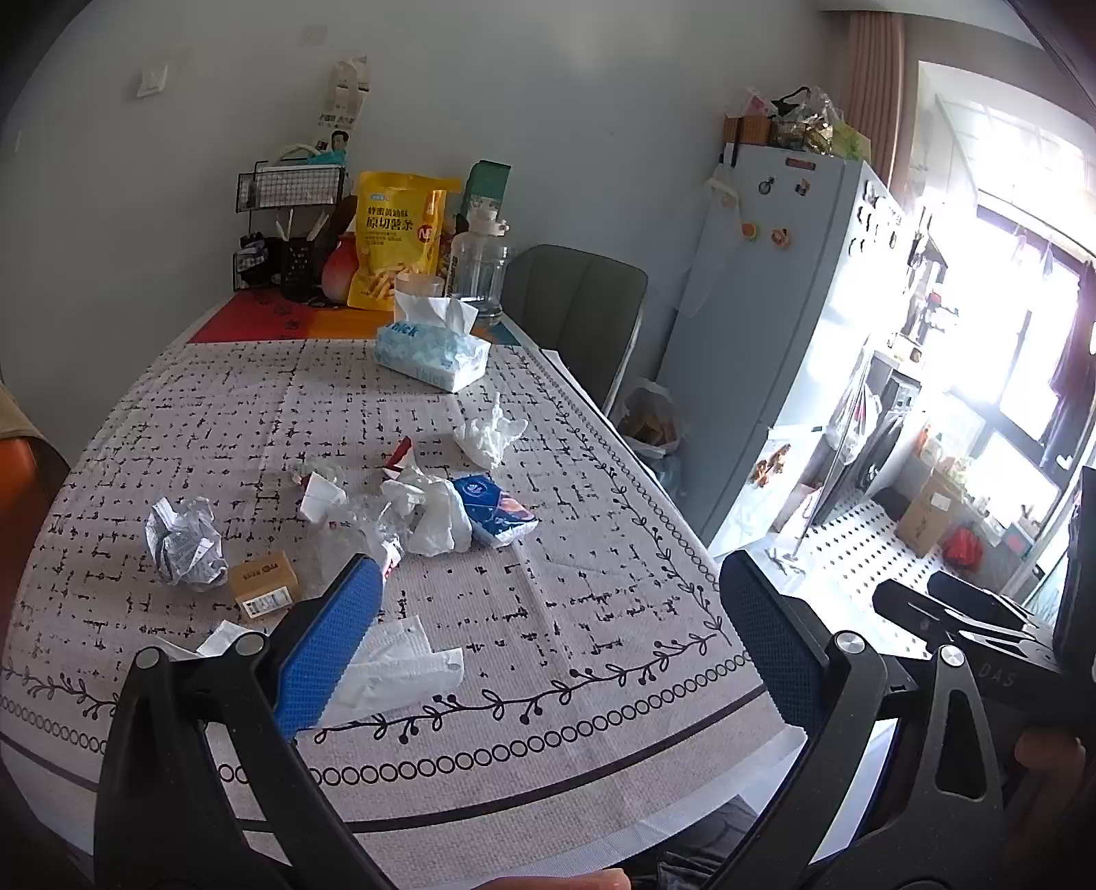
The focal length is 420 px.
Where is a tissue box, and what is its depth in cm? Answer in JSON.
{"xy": [439, 357], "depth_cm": 52.5}
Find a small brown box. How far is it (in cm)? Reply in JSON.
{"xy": [264, 585], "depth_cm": 20.9}
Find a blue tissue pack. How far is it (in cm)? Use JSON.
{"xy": [500, 520], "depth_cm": 32.6}
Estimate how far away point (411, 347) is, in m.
0.531
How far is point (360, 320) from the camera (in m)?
0.708
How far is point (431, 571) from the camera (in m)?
0.295
